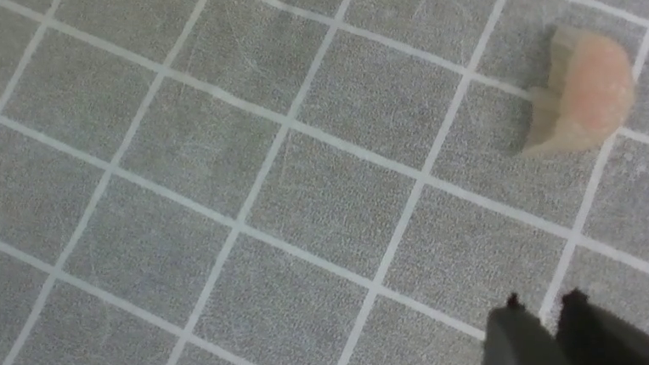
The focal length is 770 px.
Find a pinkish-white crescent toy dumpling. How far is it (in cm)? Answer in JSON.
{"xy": [584, 103], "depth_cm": 24.1}
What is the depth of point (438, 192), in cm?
25.2
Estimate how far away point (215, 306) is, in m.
0.249
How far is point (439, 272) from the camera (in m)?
0.244
